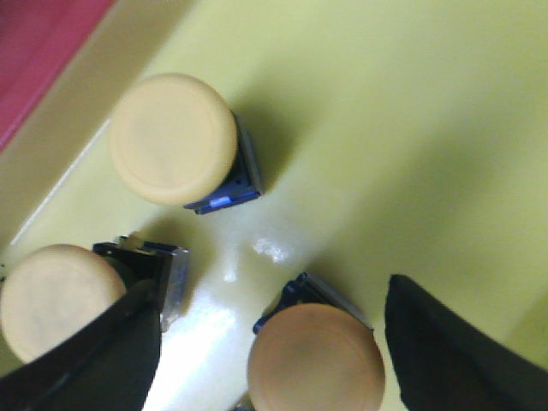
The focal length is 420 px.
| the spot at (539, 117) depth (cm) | 18.3 |
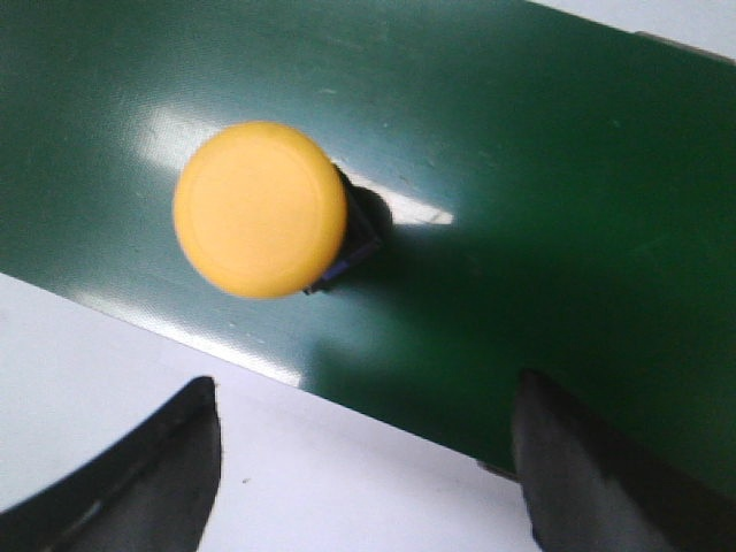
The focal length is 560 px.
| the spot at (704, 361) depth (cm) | 18.3 |
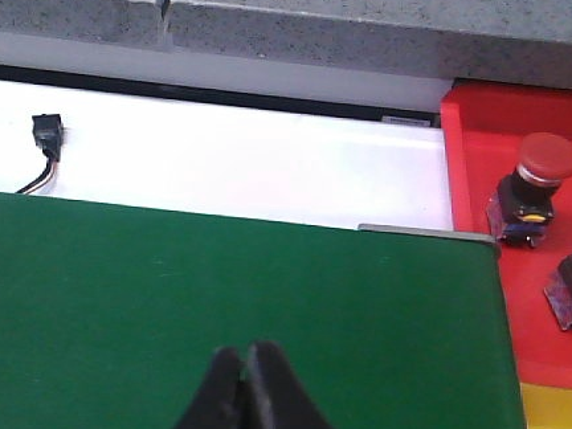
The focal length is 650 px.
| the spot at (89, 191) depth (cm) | 46.3 |
